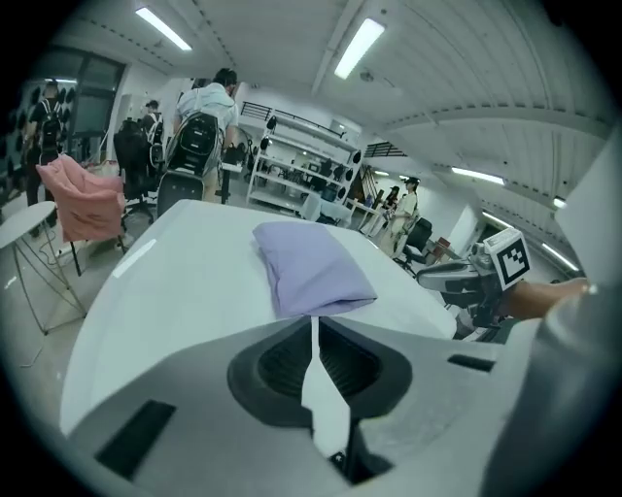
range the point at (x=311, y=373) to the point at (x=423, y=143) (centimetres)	454.5
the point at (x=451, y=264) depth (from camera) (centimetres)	21.6
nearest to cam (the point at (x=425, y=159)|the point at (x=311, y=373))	point at (x=311, y=373)
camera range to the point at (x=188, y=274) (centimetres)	19.3
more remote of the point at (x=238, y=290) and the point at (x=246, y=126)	point at (x=246, y=126)
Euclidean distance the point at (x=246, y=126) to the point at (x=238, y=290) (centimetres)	987.1
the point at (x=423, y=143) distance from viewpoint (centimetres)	266.5
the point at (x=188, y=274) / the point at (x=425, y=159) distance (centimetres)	533.1
